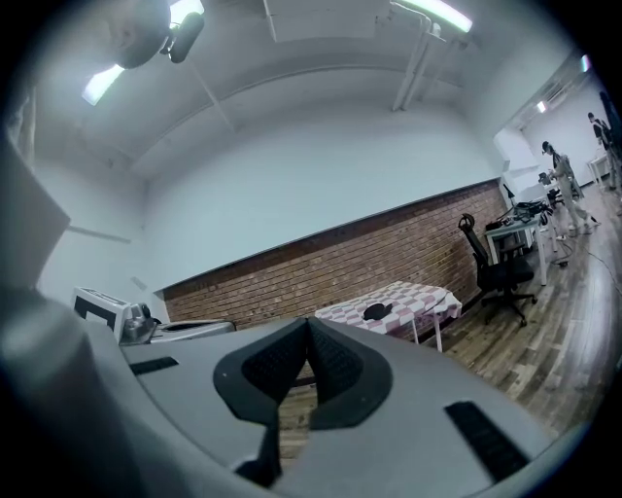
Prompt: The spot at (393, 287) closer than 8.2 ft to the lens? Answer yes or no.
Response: Yes

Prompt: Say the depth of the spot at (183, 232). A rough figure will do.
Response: Approximately 4 ft

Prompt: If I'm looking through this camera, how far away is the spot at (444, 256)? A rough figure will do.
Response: Approximately 4 ft

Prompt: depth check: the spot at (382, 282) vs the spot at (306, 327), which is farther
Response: The spot at (382, 282)

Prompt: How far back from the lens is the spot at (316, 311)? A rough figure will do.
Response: Approximately 4 ft

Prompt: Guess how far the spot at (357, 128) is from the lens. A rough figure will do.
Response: Approximately 5 ft

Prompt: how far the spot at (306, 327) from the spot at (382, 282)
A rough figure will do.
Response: Approximately 5 ft

